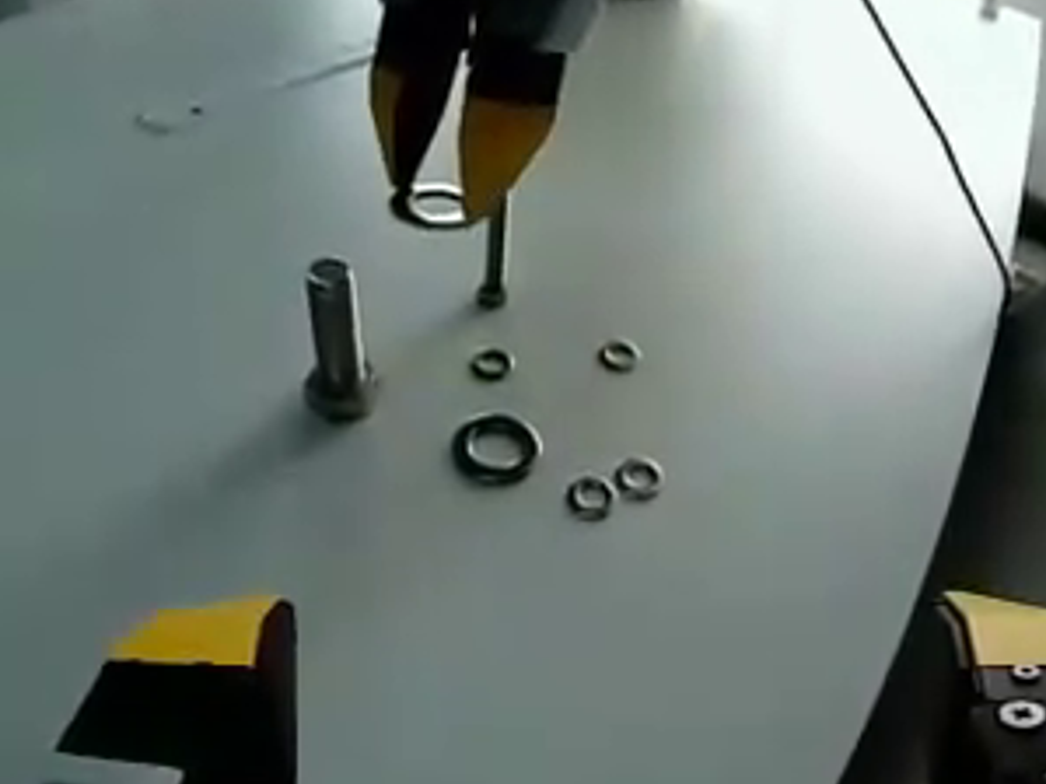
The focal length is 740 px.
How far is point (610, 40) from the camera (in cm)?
79.3
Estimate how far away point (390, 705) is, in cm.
20.6
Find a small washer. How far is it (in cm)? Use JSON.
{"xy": [505, 428], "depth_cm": 31.1}
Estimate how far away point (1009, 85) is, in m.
0.961
